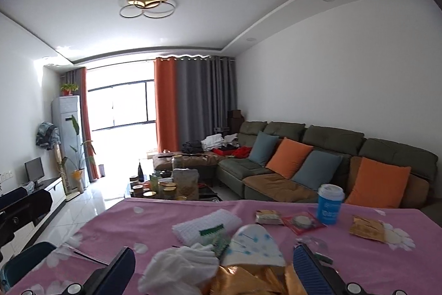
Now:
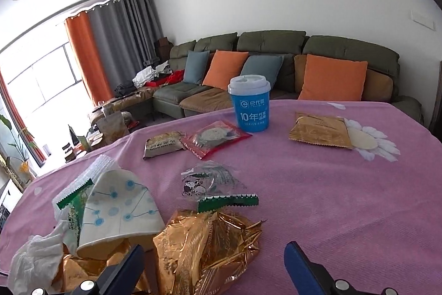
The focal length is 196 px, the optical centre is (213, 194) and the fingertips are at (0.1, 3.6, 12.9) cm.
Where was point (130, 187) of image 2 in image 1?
[266, 238]
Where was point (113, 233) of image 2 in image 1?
[259, 261]
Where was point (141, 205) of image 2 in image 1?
[273, 250]
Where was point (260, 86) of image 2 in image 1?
[339, 195]
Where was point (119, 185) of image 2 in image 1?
[259, 235]
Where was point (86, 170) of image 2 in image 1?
[210, 216]
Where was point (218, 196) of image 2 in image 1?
[319, 254]
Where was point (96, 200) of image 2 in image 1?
[241, 239]
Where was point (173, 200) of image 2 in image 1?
[287, 252]
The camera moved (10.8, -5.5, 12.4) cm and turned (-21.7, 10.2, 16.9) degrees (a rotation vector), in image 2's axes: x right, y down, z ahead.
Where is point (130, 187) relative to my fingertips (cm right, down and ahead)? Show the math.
Match in image 1: (266, 238)
Lens distortion: too large to triangulate
Estimated depth ≈ 17.3 cm
Right of the camera ≈ -7.9 cm
Down from the camera ≈ -0.7 cm
Offset = (right, down, depth) − fingertips = (-7.9, -0.7, 17.3) − (0.1, 3.6, 12.9) = (-8.0, -4.3, 4.4) cm
If I closed now, would that point be between the fingertips? no
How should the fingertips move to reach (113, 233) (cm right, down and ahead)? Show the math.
Match in image 1: (259, 261)
Lens distortion: too large to triangulate
Estimated depth ≈ 14.4 cm
Right of the camera ≈ -8.3 cm
Down from the camera ≈ 3.2 cm
Offset = (right, down, depth) − fingertips = (-8.3, 3.2, 14.4) − (0.1, 3.6, 12.9) = (-8.4, -0.4, 1.5) cm
If I closed now, would that point be between the fingertips? no
